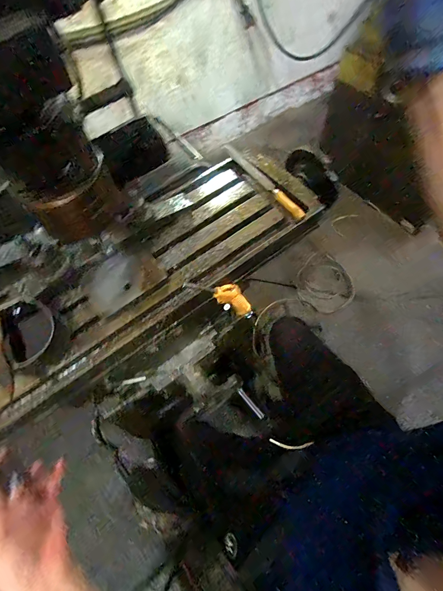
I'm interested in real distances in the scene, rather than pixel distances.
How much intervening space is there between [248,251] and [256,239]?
0.027 metres

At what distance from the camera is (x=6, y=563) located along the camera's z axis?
29.0 centimetres

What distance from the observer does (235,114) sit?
2.011 metres

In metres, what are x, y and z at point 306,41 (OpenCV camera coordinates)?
(0.400, -1.189, 1.448)

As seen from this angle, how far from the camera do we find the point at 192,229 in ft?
1.991

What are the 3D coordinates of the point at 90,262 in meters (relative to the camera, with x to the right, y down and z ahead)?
(-0.227, -0.056, 0.534)

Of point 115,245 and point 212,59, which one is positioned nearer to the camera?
point 115,245

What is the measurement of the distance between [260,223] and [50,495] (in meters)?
0.516

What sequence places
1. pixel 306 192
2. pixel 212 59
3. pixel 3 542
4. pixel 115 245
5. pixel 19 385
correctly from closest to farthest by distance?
1. pixel 3 542
2. pixel 19 385
3. pixel 115 245
4. pixel 306 192
5. pixel 212 59

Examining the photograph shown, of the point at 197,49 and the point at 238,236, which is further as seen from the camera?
the point at 197,49

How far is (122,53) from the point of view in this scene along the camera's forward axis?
1387 mm

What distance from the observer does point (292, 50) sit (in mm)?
1554

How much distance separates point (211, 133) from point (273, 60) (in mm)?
494

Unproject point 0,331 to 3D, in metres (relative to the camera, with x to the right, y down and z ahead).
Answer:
(-0.327, 0.053, 0.458)

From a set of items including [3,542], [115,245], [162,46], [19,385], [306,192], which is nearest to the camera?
[3,542]

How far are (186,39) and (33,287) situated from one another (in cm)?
156.9

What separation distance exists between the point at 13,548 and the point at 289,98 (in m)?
2.231

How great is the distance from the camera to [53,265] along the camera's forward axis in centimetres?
50.5

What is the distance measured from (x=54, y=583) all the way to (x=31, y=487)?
3.60 inches

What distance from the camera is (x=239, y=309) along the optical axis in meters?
0.601

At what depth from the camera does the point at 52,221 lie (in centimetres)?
49.7

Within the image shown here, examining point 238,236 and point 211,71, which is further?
point 211,71

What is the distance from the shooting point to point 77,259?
525mm
